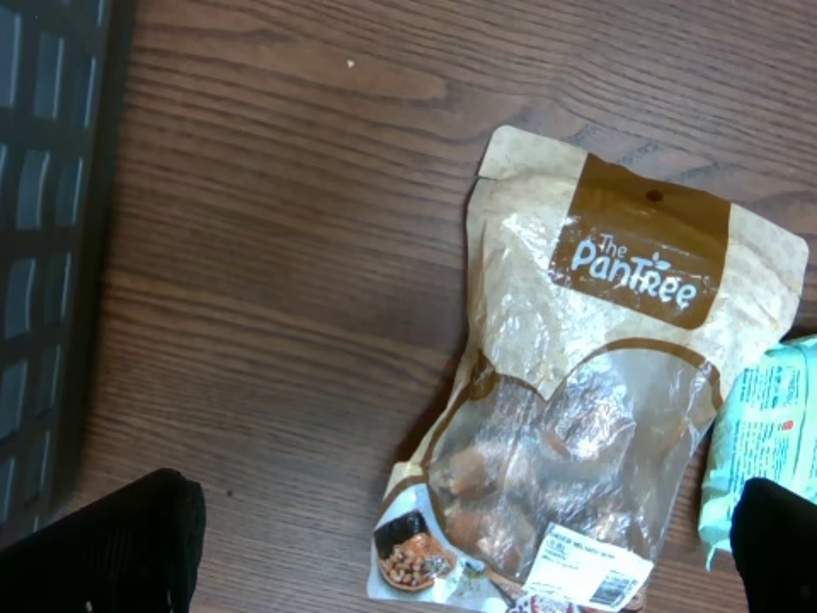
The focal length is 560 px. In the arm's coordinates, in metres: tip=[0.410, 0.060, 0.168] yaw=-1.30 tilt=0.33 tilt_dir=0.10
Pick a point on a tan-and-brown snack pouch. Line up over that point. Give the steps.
Tan-and-brown snack pouch: pixel (635, 281)
Going straight down, the gripper lands at: (438, 330)
Gap right in the picture ≈ 0.081 m
Gap up in the picture ≈ 0.027 m
Picture right, in the arm's axes = (cos(yaw), sin(yaw)) = (cos(-1.30), sin(-1.30)) = (0.267, -0.964)
Picture up, in the arm's axes = (-sin(yaw), cos(yaw)) = (0.964, 0.267)
Move = gap right * picture right + gap up * picture up = 0.081 * (0.267, -0.964) + 0.027 * (0.964, 0.267) = (0.048, -0.071) m
New position = tip + move = (0.410, 0.060) + (0.048, -0.071) = (0.458, -0.011) m
Length of the move = sqrt(0.048^2 + (-0.071)^2) = 0.086 m
Lined up already (within 0.02 m)? 0.086 >= 0.02, so no
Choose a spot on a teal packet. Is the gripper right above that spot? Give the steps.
Teal packet: pixel (797, 418)
Going straight down, the gripper lands at: (438, 330)
Gap right in the picture ≈ 0.166 m
Gap up in the picture ≈ -0.036 m
Picture right, in the arm's axes = (cos(yaw), sin(yaw)) = (cos(-1.30), sin(-1.30)) = (0.267, -0.964)
Picture up, in the arm's axes = (-sin(yaw), cos(yaw)) = (0.964, 0.267)
Move = gap right * picture right + gap up * picture up = 0.166 * (0.267, -0.964) + (-0.036) * (0.964, 0.267) = (0.010, -0.170) m
New position = tip + move = (0.410, 0.060) + (0.010, -0.170) = (0.420, -0.110) m
Length of the move = sqrt(0.010^2 + (-0.170)^2) = 0.170 m
Lined up (within 0.02 m)? 0.170 >= 0.02, so no
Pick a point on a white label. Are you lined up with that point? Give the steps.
White label: pixel (589, 572)
Going straight down, the gripper lands at: (438, 330)
Gap right in the picture ≈ 0.069 m
Gap up in the picture ≈ -0.104 m
Picture right, in the arm's axes = (cos(yaw), sin(yaw)) = (cos(-1.30), sin(-1.30)) = (0.267, -0.964)
Picture up, in the arm's axes = (-sin(yaw), cos(yaw)) = (0.964, 0.267)
Move = gap right * picture right + gap up * picture up = 0.069 * (0.267, -0.964) + (-0.104) * (0.964, 0.267) = (-0.082, -0.094) m
New position = tip + move = (0.410, 0.060) + (-0.082, -0.094) = (0.328, -0.034) m
Length of the move = sqrt((-0.082)^2 + (-0.094)^2) = 0.125 m
Lined up (within 0.02 m)? 0.125 >= 0.02, so no
